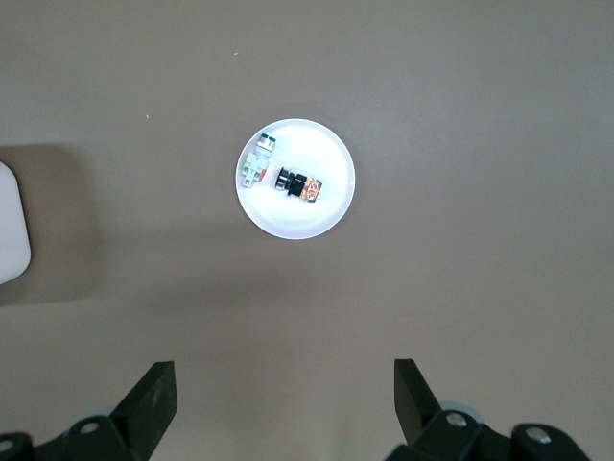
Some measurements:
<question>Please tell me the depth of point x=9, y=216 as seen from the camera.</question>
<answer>55.3 centimeters.</answer>
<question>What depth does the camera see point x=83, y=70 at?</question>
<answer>56.4 centimeters.</answer>
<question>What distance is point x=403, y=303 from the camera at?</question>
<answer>61.8 centimeters.</answer>
